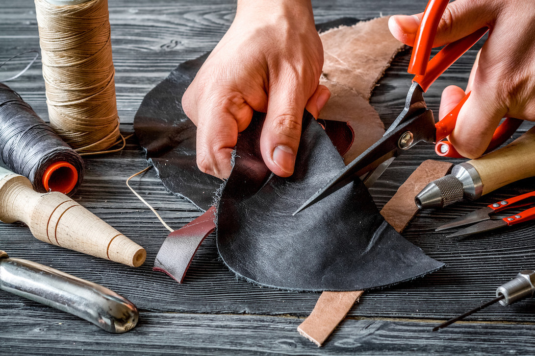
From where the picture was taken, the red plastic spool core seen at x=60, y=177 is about 47.1 cm away.
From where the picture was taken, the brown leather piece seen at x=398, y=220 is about 43.3 cm away.
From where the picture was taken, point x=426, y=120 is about 42.7 cm away.
